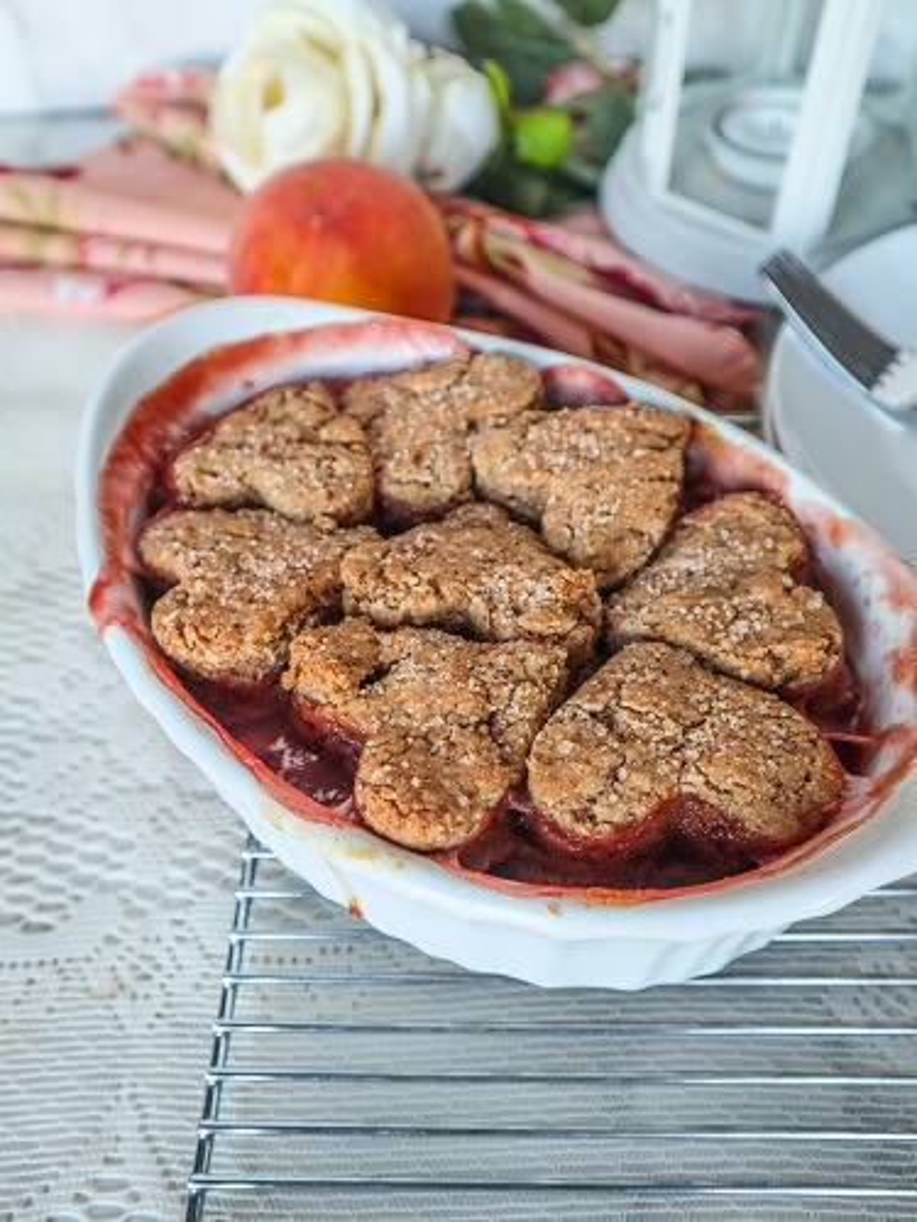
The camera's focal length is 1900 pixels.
Q1. Please tell me the depth of the heart-shaped biscuit near (681, 761) as seen from the camera. A rough figure will do. Spell it out.
A1. seventeen inches

Q2. What is the length of the heart-shaped biscuit near (681, 761) at its widest or tallest, whichever is longer? A rough figure will do. Spell it out.
A2. three inches

Q3. What's the physical length of the whole peach near (343, 240)? A rough figure will do. Spell it out.
A3. three inches

